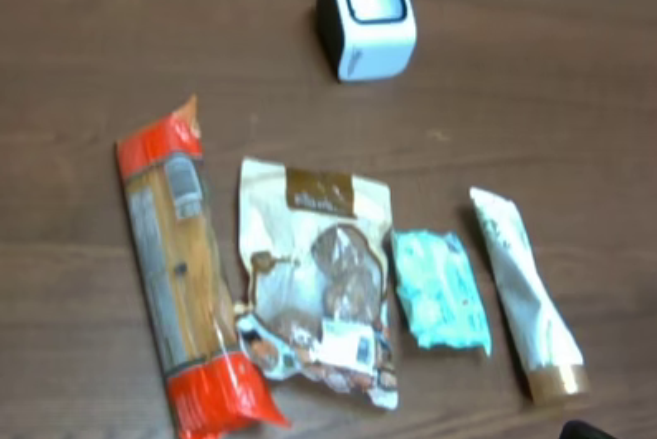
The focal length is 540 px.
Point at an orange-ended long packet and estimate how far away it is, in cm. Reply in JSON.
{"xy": [184, 299], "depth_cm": 42.0}
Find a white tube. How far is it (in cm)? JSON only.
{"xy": [525, 299], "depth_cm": 49.4}
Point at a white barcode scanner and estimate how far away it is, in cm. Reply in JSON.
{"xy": [368, 17], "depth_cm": 57.1}
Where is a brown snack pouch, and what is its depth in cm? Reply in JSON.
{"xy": [320, 284], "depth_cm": 47.7}
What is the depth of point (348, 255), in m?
0.488
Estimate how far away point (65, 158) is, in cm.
50.6
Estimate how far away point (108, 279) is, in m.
0.463
